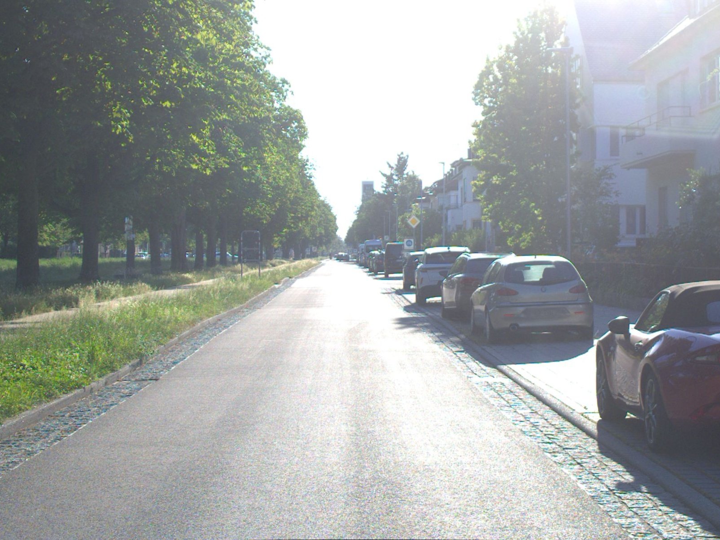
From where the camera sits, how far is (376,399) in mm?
15828

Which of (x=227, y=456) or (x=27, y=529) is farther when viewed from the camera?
(x=227, y=456)

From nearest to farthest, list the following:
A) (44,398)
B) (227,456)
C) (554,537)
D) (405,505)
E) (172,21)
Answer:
(554,537)
(405,505)
(227,456)
(44,398)
(172,21)

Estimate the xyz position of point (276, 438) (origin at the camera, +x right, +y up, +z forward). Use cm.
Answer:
(-67, -135, 1247)

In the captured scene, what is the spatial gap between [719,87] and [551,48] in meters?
17.0

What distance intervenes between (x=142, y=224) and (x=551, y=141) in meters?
17.3

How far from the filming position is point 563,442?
12.5 meters

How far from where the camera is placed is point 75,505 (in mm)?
9330

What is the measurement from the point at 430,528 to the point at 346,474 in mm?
1983

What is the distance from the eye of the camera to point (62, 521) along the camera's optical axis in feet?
29.0

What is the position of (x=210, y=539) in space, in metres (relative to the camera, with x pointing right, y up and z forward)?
(-0.79, -1.42, 8.20)

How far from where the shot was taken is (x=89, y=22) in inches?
1100

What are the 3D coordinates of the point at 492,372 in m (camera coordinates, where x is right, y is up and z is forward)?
(1.69, -1.30, 19.56)

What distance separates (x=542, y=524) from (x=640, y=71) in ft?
163

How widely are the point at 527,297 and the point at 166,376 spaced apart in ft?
23.7

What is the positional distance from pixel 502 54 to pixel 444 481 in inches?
1873

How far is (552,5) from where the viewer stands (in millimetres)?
57528

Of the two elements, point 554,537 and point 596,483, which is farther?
point 596,483

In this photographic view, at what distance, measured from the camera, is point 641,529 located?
859 centimetres

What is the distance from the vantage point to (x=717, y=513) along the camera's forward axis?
8904 millimetres

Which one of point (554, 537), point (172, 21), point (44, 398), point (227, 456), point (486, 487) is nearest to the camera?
point (554, 537)

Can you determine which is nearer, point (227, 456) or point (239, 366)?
point (227, 456)

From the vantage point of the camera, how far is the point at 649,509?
9.24 metres
